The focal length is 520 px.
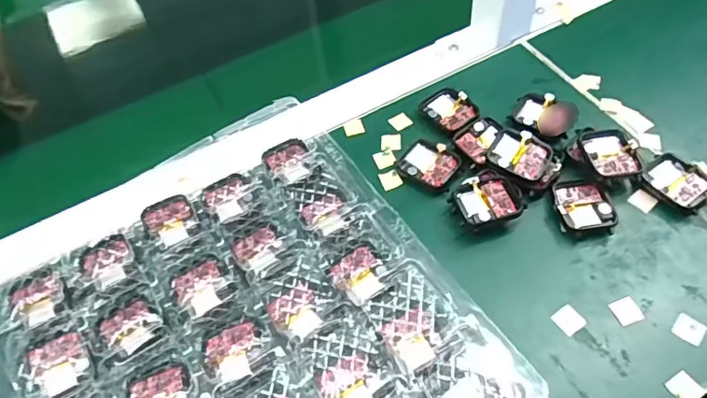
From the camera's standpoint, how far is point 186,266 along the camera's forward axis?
35.9 centimetres

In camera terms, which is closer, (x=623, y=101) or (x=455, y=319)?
(x=455, y=319)

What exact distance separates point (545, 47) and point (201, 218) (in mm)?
335

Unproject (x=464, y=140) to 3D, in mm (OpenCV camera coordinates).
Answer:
(87, -46, 409)

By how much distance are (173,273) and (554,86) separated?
0.33 meters

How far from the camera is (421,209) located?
0.39 m

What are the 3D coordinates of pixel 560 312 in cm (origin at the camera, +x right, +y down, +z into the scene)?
(13.2, 7.2, 33.3)

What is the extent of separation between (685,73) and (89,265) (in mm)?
494

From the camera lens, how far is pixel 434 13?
0.91m

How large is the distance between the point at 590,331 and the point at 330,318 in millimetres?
162

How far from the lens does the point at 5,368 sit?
323 mm

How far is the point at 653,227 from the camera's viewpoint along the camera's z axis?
0.36 meters

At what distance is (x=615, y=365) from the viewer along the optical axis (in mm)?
313

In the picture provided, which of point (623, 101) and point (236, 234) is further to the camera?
point (623, 101)

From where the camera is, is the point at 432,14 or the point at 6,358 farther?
the point at 432,14

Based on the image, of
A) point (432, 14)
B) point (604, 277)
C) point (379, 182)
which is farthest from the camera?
point (432, 14)

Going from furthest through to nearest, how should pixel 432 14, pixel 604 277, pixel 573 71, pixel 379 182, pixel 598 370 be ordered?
pixel 432 14
pixel 573 71
pixel 379 182
pixel 604 277
pixel 598 370

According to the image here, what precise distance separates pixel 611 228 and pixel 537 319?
0.276ft

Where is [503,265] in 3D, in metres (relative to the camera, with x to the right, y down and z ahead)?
(0.103, 0.046, 0.358)

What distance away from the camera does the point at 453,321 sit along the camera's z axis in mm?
315

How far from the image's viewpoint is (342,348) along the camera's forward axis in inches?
12.28

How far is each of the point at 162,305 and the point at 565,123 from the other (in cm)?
32.4

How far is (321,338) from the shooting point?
0.32 m
